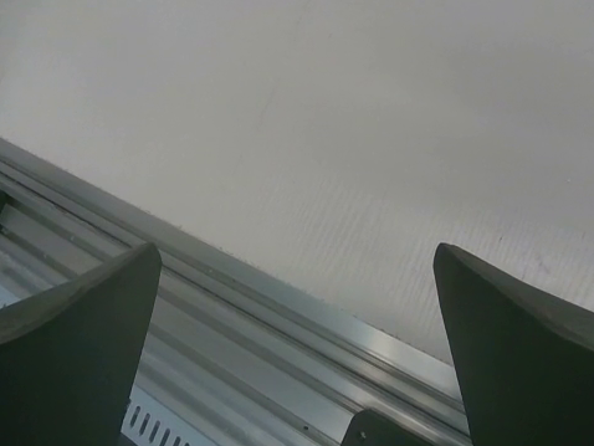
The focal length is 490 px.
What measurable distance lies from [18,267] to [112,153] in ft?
0.49

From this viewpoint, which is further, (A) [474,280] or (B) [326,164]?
(B) [326,164]

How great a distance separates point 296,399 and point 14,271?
1.033ft

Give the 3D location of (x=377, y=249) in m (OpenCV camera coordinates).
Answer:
(0.058, 0.017, 0.349)

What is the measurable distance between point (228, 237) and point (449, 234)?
17.1 cm

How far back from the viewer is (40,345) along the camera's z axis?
8.6 cm

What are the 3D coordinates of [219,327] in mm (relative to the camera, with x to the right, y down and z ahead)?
(-59, 79, 386)

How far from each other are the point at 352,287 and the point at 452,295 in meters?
0.22

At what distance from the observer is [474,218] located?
32.6cm

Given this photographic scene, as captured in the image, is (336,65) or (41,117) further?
(41,117)

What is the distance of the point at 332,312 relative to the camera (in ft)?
1.17

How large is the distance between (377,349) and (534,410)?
0.832 ft

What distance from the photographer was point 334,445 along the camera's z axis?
337mm

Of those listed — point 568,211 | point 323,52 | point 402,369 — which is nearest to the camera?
point 568,211

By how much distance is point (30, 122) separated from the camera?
0.51m

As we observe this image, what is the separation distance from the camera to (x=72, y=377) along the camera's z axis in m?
0.10

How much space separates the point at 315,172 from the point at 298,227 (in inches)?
1.76

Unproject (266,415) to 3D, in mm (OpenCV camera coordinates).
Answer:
(-21, 137, 359)

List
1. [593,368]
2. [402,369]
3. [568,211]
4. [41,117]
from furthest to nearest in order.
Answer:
[41,117] → [402,369] → [568,211] → [593,368]

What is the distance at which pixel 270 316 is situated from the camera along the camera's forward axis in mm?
372

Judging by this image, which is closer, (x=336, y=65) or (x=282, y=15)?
(x=336, y=65)

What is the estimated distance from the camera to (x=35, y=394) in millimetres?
85

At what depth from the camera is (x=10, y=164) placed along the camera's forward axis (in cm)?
51.3
